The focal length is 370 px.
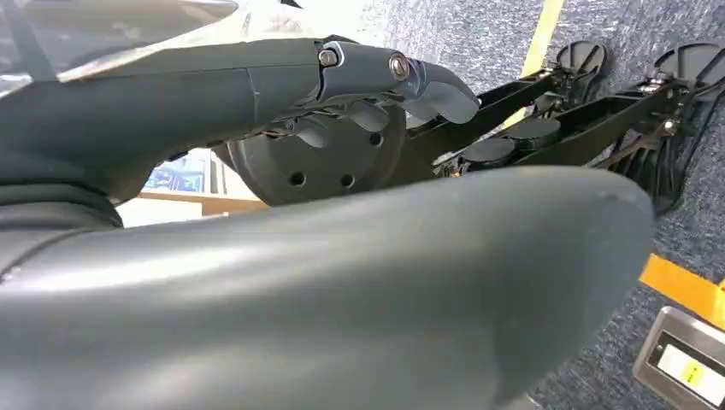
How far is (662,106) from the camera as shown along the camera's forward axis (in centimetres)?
45.4

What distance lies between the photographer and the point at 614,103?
445 mm

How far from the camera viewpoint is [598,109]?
44.7 cm
